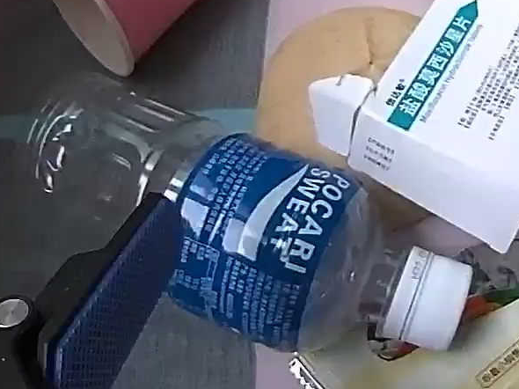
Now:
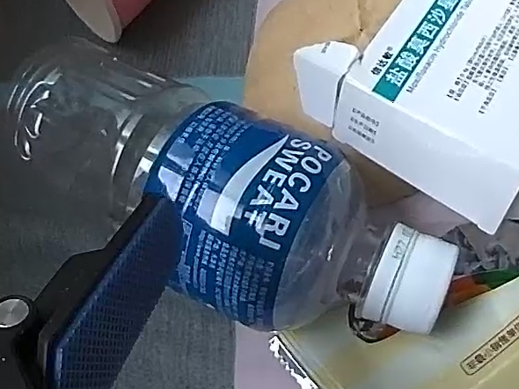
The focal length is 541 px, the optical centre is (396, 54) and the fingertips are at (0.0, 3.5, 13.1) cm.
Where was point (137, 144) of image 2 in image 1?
[161, 177]
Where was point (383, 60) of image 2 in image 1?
[396, 91]
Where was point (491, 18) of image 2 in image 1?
[496, 48]
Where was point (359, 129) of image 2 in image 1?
[374, 158]
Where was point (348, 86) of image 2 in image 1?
[364, 117]
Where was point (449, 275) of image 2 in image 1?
[465, 293]
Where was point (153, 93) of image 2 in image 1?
[172, 127]
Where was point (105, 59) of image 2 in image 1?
[121, 93]
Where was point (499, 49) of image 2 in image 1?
[505, 79]
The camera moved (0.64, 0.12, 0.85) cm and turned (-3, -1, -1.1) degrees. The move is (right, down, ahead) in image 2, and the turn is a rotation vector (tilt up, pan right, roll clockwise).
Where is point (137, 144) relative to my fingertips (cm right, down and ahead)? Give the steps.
In image 1: (161, 177)
Lens distortion: too large to triangulate
Depth by eye ~ 14.5 cm
Right of the camera ~ -7.6 cm
Down from the camera ~ 2.7 cm
From the fingertips = (right, down, depth) - fingertips = (-7.6, 2.7, 14.5) - (0.0, 3.5, 13.1) = (-7.6, -0.8, 1.4) cm
Would closing now pinch that exact spot? no
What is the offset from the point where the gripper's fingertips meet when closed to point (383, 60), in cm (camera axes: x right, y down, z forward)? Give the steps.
In image 1: (396, 91)
Lens distortion: small
Corrected for the turn = (396, 91) rotated by (3, 1, 1.1) degrees = (405, 63)
Shift in x = 405 - 383 = 22 px
Pixels from centre = 405 - 396 = 9 px
Depth = (focal length * move right - pixels from centre * move ahead) / shift = (541 * 0.64 - 9 * 0.85) / 22 = (346.24 - 7.65) / 22 = 338.59 / 22 = 15.4 cm
Right of the camera = (x - centre x) * depth / focal length = (383 - 396) * 15.4 / 541 = -0.4 cm
Down from the camera = (y - centre y) * depth / focal length = (60 - 54) * 15.4 / 541 = 0.2 cm
From the fingertips = (right, down, depth) - fingertips = (-0.4, 0.2, 15.4) - (0.0, 3.5, 13.1) = (-0.4, -3.3, 2.3) cm
Would closing now pinch that exact spot? no
